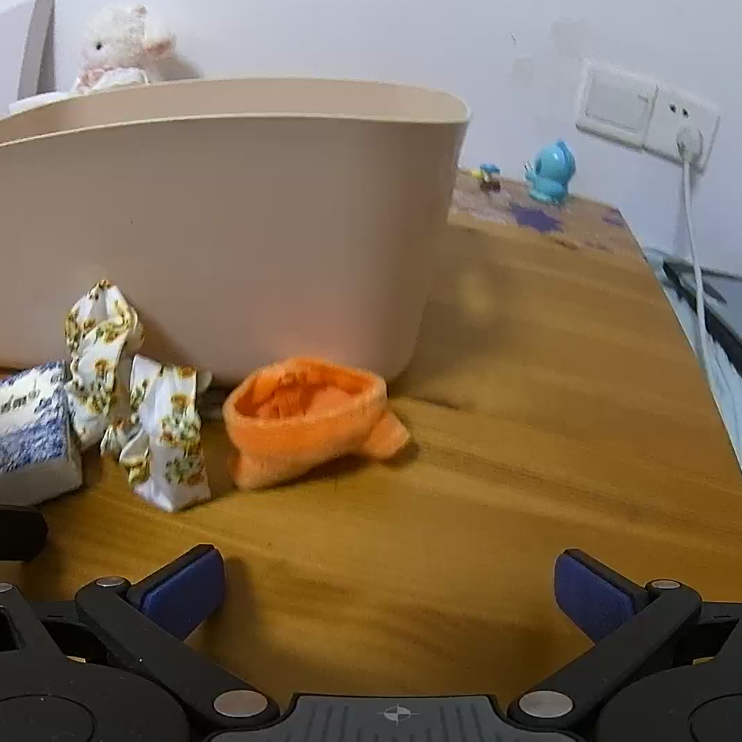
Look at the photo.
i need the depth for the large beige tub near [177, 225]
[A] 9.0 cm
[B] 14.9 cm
B
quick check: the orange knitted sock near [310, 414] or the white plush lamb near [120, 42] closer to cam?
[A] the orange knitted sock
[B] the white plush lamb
A
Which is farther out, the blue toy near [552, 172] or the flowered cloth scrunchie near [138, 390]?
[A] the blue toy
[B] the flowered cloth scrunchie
A
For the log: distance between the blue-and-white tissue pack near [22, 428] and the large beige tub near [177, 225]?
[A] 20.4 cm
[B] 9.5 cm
B
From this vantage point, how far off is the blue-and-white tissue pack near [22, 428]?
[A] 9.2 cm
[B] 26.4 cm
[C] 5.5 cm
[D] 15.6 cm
D
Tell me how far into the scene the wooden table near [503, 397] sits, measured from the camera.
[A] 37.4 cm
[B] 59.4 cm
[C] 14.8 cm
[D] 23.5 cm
D
